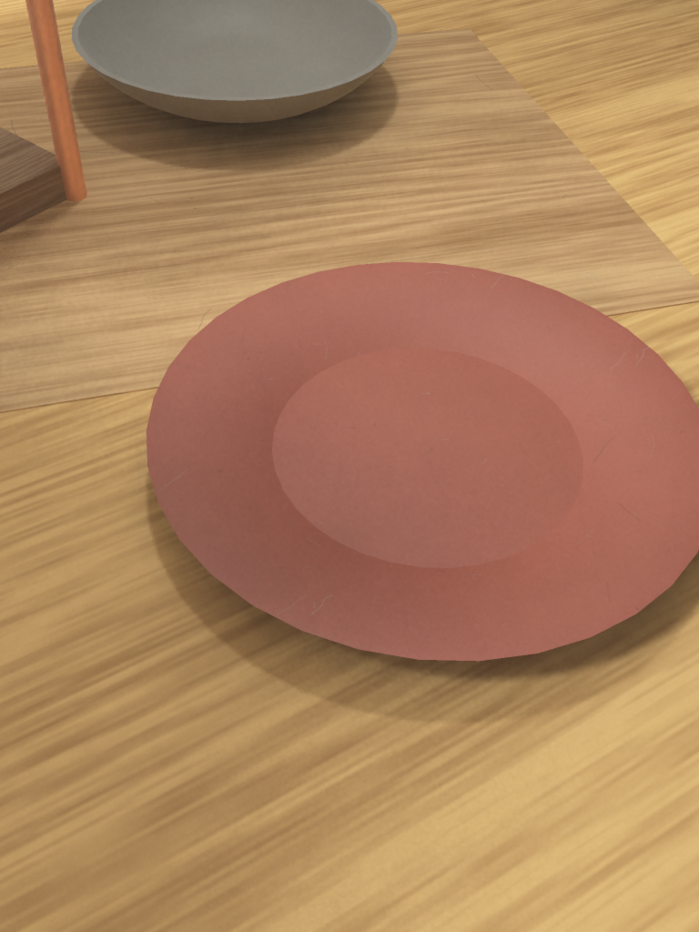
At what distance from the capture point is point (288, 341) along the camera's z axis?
0.342 m

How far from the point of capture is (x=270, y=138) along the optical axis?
464mm

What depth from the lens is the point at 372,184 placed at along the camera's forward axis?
1.437 feet

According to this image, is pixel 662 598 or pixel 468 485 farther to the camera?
pixel 468 485

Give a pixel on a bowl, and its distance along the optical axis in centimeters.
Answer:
(235, 53), 52.0 centimeters

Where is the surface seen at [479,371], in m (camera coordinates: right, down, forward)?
(0.045, -0.033, 0.343)

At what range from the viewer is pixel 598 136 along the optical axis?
1.567ft

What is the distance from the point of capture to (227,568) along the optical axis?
10.47 inches

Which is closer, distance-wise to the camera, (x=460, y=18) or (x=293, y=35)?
(x=293, y=35)

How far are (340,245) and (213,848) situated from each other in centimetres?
25.3

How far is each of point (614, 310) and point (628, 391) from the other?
62mm

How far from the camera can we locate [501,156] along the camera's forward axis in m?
0.460

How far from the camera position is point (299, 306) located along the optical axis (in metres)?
0.352

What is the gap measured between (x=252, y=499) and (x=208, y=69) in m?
0.306

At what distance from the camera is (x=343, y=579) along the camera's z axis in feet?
0.884

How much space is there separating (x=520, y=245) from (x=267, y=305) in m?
0.121

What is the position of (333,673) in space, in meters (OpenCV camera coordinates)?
(-0.004, 0.055, 0.261)

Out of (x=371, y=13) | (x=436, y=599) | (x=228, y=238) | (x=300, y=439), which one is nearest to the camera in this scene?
(x=436, y=599)
